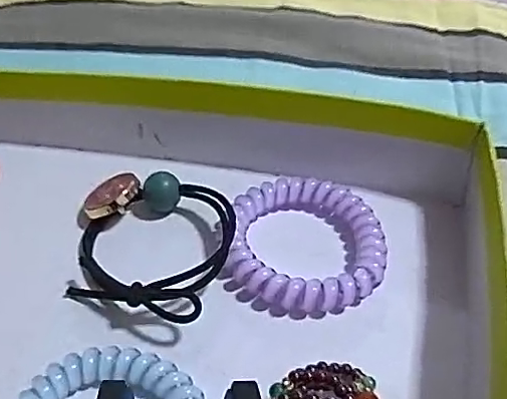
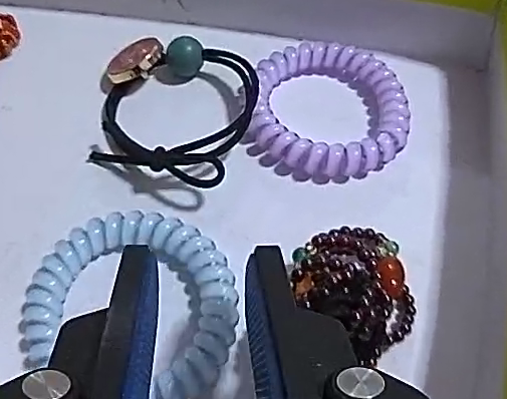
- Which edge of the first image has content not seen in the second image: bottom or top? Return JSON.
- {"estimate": "top"}
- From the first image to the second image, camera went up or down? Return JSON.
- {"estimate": "down"}
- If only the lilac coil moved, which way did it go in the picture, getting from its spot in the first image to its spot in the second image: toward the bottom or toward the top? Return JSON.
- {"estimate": "toward the top"}
